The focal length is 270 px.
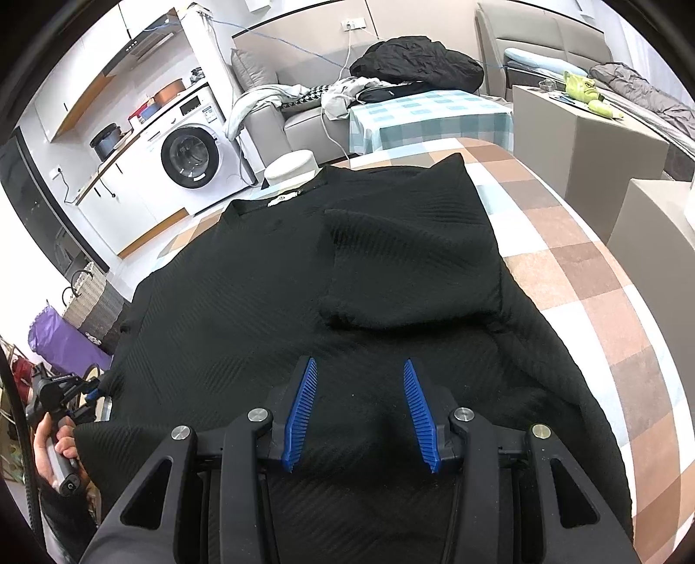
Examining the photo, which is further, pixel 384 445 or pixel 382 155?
pixel 382 155

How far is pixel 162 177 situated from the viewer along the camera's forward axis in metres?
1.553

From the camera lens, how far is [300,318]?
23.2 cm

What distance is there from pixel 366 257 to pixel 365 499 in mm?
194

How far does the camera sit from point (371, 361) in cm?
18.9

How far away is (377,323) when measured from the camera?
188 mm

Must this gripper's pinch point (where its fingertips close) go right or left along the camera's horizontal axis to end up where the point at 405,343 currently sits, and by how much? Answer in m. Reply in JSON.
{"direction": "right", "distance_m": 0.033}

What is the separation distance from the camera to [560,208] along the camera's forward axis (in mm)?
234

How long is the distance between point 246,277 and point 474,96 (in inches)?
54.87

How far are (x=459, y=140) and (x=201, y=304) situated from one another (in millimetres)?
492

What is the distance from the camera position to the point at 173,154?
1432 millimetres

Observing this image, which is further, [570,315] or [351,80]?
[351,80]

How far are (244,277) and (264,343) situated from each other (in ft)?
0.377

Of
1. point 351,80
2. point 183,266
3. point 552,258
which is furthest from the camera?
point 351,80

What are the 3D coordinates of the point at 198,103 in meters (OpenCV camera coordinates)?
(-1.116, -1.378, 1.223)

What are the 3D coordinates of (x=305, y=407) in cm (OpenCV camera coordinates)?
(-1.9, 3.9, 9.1)

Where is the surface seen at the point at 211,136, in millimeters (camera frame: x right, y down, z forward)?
(-1025, -1148, 1389)

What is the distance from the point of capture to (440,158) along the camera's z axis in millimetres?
361

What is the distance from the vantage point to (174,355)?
0.263 meters

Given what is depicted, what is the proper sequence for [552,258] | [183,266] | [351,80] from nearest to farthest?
[552,258] → [183,266] → [351,80]

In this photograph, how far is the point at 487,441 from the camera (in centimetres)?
6.0

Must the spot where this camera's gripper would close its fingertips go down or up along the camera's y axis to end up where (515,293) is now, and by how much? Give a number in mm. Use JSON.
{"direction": "up", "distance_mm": 41}

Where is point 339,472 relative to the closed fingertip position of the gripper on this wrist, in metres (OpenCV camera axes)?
(-0.013, 0.070, 0.010)

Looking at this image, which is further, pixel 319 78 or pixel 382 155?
pixel 319 78

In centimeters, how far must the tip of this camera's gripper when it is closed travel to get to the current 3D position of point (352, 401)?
5.6

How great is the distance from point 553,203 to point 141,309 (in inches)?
26.08

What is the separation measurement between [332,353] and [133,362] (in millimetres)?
333
